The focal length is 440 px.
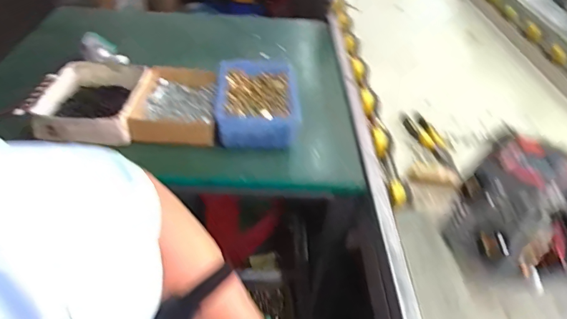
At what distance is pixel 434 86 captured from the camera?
129.4cm

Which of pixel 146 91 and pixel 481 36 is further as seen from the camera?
pixel 481 36

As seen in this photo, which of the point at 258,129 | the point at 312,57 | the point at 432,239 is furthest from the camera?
the point at 312,57

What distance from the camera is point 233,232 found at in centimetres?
135.1

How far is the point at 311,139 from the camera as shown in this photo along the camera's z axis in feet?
4.44

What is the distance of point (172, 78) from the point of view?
817 mm

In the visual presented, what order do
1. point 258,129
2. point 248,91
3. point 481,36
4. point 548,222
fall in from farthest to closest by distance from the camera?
1. point 481,36
2. point 248,91
3. point 258,129
4. point 548,222

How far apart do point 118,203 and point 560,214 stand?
19.57 inches

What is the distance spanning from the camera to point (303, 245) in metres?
1.48

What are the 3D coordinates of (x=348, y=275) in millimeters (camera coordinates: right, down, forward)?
(162, 289, 1110)

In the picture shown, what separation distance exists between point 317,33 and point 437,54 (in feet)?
1.74

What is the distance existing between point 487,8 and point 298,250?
1043mm

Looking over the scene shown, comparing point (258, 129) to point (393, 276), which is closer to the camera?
point (393, 276)

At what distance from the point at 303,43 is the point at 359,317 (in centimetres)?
69.7

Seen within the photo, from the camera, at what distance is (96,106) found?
31.45 inches

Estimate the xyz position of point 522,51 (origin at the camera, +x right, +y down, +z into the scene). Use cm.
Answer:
(70.2, -31.6, 130.3)

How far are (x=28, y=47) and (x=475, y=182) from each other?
3.243ft

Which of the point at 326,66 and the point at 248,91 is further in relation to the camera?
the point at 326,66

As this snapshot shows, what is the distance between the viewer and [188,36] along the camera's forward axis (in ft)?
3.60

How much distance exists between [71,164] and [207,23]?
817mm

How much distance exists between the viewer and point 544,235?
53.1cm

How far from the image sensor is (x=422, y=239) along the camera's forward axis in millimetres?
600

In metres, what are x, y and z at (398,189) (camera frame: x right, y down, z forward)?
(0.181, 0.048, 0.702)
